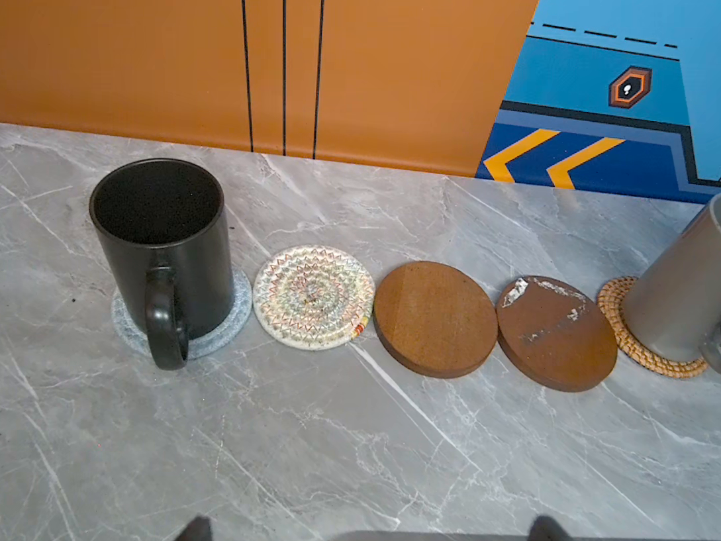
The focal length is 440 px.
Judging by eye, the plain brown disc at pixel [435, 319] is thirty-eight centimetres from the camera.
Between the tan woven coaster at pixel [640, 341] and the grey mug at pixel [716, 278], the lens is nearest to the grey mug.
The distance between the camera and the scuffed brown disc at pixel [555, 334] comes out to thirty-eight centimetres.
Measured point to point, the scuffed brown disc at pixel [555, 334] and the grey woven coaster at pixel [234, 319] are twenty-seven centimetres apart.
Checking the grey woven coaster at pixel [234, 319] against the surface at [585, 242], the farther from the camera turns out to be the surface at [585, 242].
The direct distance between the tan woven coaster at pixel [640, 341] and the plain brown disc at pixel [435, 319] works out to nineteen centimetres.
